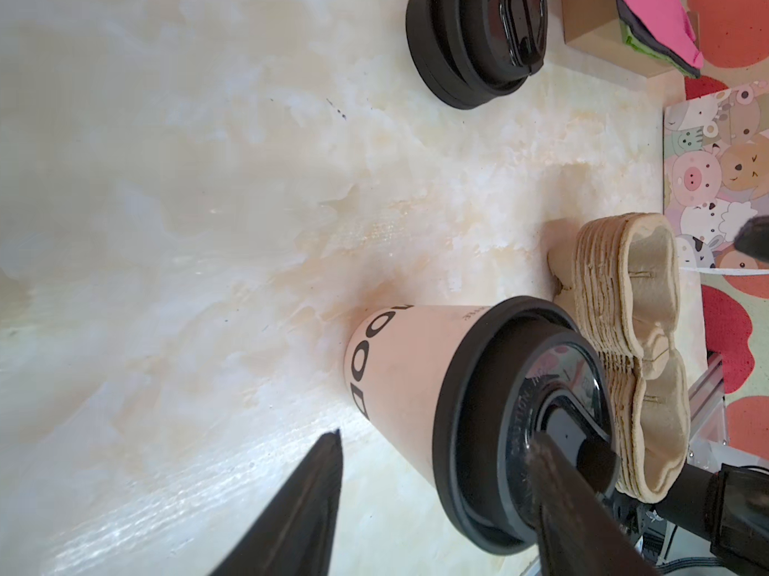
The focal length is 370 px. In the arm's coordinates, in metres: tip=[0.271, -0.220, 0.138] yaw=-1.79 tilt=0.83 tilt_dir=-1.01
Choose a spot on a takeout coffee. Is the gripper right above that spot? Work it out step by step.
Takeout coffee: at (401, 366)
Where the gripper would land: (281, 358)
Offset right in the picture ≈ 0.031 m
Offset up in the picture ≈ 0.004 m
Picture right, in the arm's axes = (cos(yaw), sin(yaw)) = (cos(-1.79), sin(-1.79)) = (-0.217, -0.976)
Picture up, in the arm's axes = (-sin(yaw), cos(yaw)) = (0.976, -0.217)
Move = offset right · picture right + offset up · picture up = 0.031 · (-0.217, -0.976) + 0.004 · (0.976, -0.217) = (-0.003, -0.031) m
Goal = tip + move = (0.271, -0.220) + (-0.003, -0.031) = (0.268, -0.251) m
Distance to move = √((-0.003)² + (-0.031)²) = 0.031 m
Lined up (within 0.02 m)? 0.031 ≥ 0.02, so no
